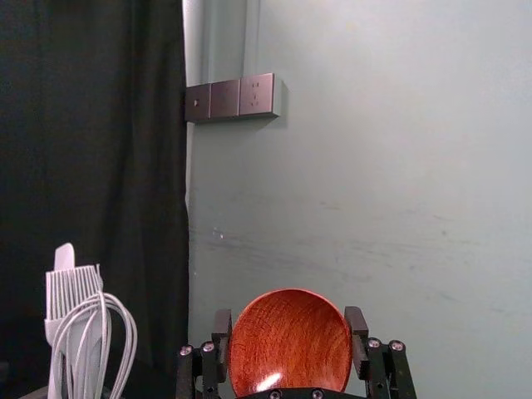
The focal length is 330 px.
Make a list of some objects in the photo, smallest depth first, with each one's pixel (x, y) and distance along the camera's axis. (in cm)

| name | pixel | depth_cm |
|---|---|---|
| wall power outlet | [252, 96] | 72.4 |
| black curtain | [93, 150] | 73.7 |

